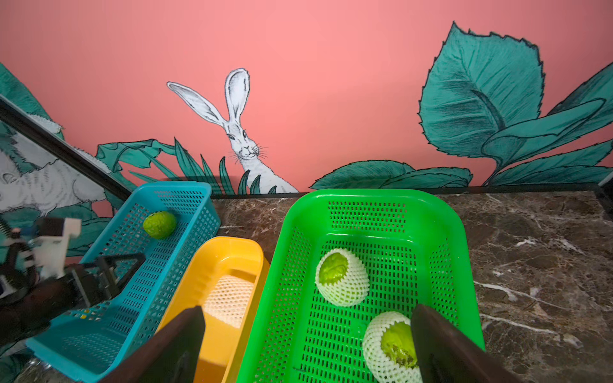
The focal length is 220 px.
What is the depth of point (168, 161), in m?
0.566
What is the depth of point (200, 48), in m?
0.341
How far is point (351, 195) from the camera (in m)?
0.370
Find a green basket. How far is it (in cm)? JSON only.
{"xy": [401, 229], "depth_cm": 38.3}
